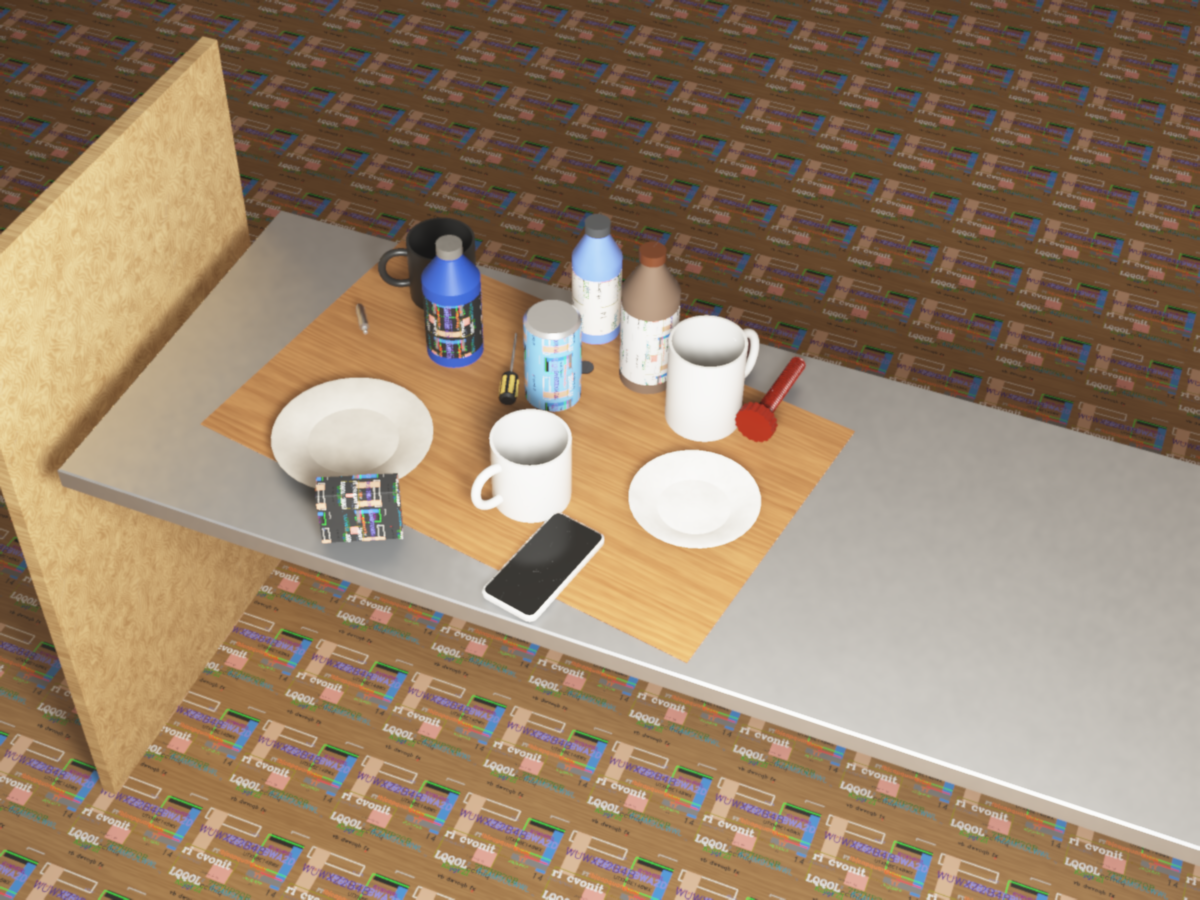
From the bottle at (x=648, y=321) to the plug at (x=362, y=318) it is 1.2 ft.
Straight-line distance, the screwdriver at (x=509, y=382) to the bolt at (x=762, y=413): 1.0 ft.
The camera's distance to the surface at (x=881, y=610) comes out to 6.1 ft.
Looking through the camera, the plug at (x=362, y=318) is about 7.0 ft away.
